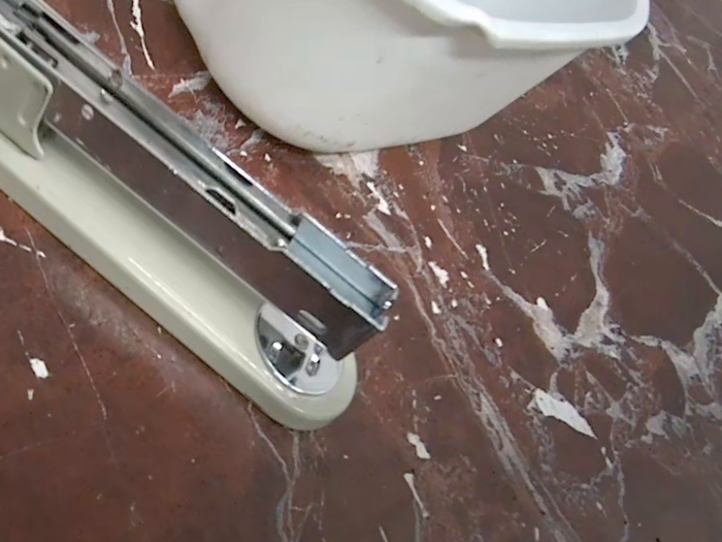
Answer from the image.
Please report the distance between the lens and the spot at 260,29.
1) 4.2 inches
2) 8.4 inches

2

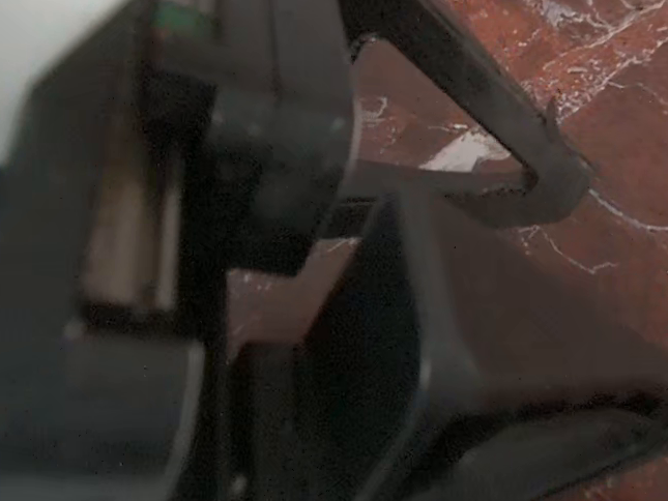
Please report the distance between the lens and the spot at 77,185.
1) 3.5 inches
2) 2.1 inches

2

